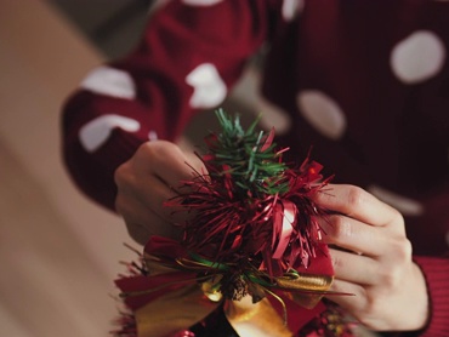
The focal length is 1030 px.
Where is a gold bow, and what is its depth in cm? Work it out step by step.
Location: (208, 297)
Edges: (123, 297), (322, 309)
Apparent size = √((322 − 123)² + (309 − 297)²) = 199 px
Actual size ≈ 11.5 cm
Depth = focal length × actual size / apparent size = 1030 × 11.5 / 199 = 59.5 cm
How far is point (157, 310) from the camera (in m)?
0.60
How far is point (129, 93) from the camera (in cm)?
86.0
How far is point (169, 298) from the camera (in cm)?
59.5
